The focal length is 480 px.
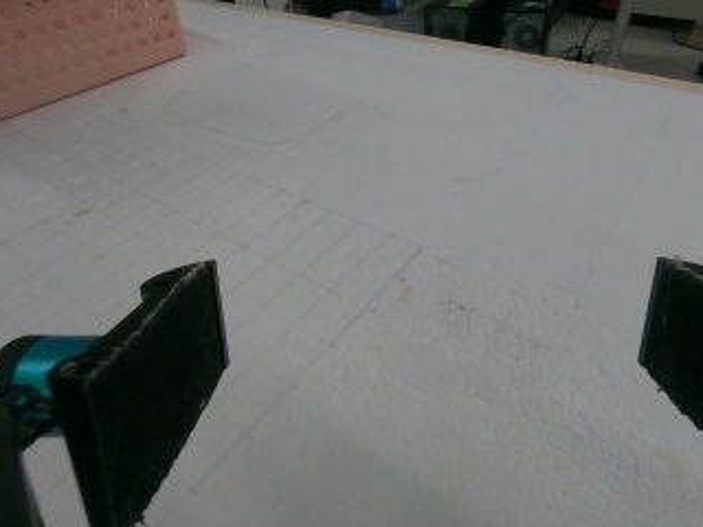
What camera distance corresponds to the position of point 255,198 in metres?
0.283

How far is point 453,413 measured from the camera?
16.9 cm

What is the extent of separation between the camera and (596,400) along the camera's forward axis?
0.167m

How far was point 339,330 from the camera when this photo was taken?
20.3cm

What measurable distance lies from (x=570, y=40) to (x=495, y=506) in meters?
2.423

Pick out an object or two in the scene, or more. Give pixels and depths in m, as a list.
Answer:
- white gridded mat (411, 218): 0.256 m
- pink basket (38, 55): 0.389 m

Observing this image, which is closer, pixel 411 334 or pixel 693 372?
pixel 693 372

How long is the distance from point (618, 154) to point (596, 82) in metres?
0.114

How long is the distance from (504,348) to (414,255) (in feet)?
0.218

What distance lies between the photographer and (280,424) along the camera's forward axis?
6.83 inches

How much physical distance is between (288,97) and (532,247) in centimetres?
24.4

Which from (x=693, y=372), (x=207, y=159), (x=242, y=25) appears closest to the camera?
(x=693, y=372)

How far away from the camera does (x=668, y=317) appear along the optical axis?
87mm

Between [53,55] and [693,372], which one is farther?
[53,55]

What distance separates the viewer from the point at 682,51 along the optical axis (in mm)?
2033

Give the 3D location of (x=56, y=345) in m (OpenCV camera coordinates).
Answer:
(-0.044, 0.012, 0.074)

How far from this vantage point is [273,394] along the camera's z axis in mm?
183

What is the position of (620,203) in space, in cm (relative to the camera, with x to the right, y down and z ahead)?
(14.7, -3.3, 25.0)
